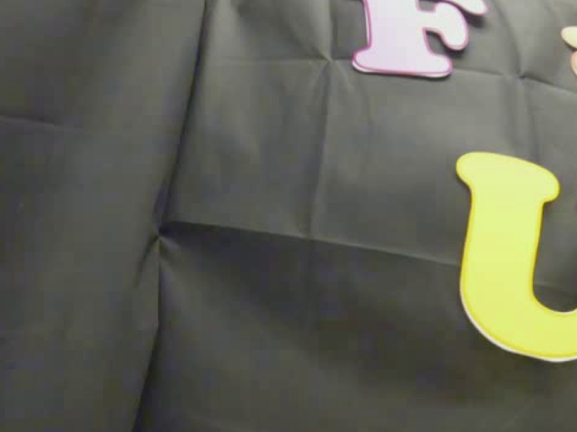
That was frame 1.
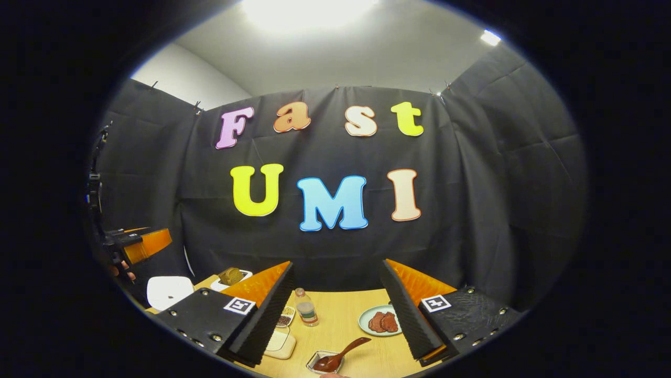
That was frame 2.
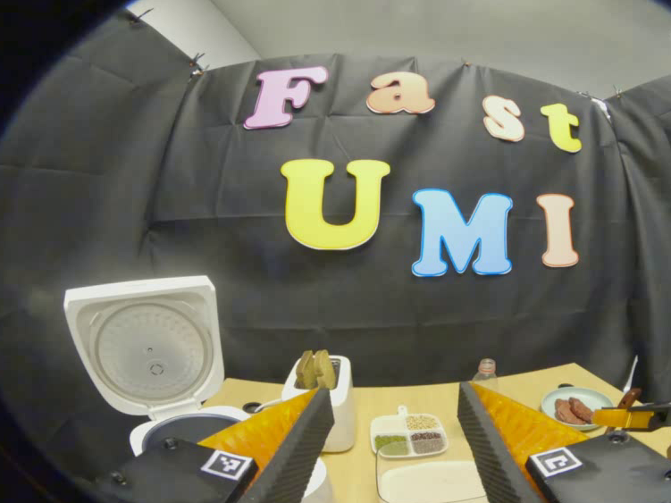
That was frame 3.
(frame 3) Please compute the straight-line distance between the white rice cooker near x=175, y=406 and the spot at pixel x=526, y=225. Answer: About 1.196 meters, straight-line.
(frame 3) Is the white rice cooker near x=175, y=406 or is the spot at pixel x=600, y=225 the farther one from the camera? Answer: The spot at pixel x=600, y=225 is further.
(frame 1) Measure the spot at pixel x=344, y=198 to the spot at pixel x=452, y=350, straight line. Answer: Around 0.329 meters.
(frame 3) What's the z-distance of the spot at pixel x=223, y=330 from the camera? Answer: Its depth is about 0.920 meters.
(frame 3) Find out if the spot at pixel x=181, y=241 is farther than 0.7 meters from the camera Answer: yes
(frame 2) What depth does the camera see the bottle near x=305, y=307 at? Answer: It's 0.401 meters away.
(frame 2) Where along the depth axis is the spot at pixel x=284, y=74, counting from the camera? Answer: Roughly 1.707 meters from the viewpoint.
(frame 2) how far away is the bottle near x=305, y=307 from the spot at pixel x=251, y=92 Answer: Looks like 2.942 meters.
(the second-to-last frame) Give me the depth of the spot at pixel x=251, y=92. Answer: Somewhere near 1.951 meters.
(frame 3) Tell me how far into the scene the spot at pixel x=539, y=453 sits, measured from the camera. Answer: 0.053 meters from the camera.
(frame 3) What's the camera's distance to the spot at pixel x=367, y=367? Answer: Approximately 0.921 meters.
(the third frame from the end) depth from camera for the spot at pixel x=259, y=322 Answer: Maybe 0.659 meters.
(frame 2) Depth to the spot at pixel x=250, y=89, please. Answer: Looks like 1.854 meters.
